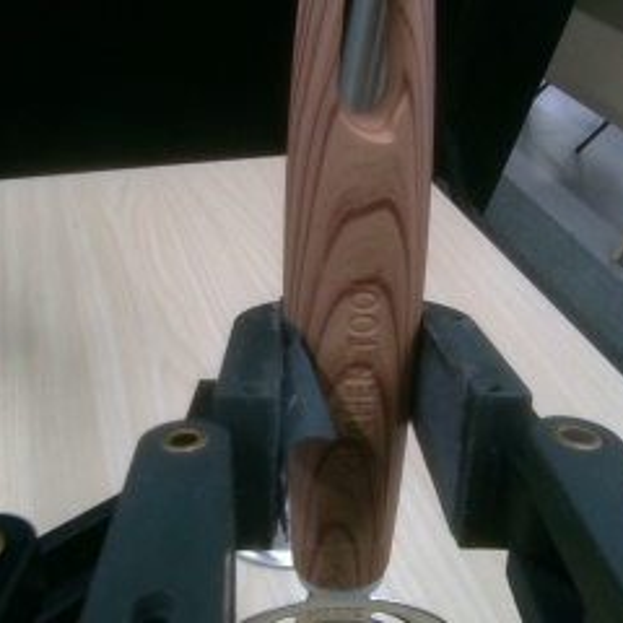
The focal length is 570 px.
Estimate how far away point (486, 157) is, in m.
1.76
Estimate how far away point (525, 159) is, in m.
2.09
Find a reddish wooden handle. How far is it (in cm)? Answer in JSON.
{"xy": [356, 151], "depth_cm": 8.1}
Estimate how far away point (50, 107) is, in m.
1.02
